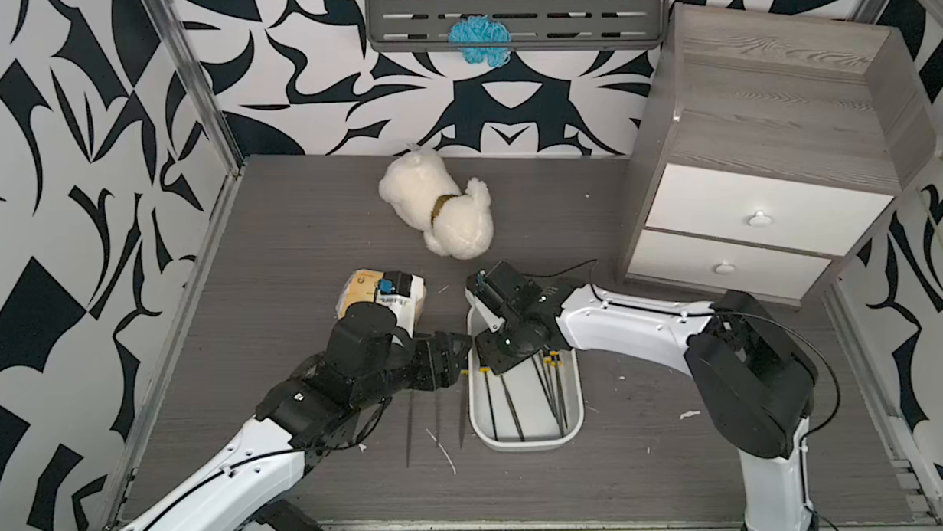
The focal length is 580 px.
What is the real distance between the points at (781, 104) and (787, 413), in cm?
52.1
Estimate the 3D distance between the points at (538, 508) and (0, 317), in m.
0.710
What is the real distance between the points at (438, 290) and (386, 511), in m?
0.359
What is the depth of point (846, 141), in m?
0.820
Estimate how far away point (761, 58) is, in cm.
91.8
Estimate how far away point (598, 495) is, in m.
0.814
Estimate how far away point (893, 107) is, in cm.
85.2
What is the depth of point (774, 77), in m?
0.913
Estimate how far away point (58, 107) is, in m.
0.765
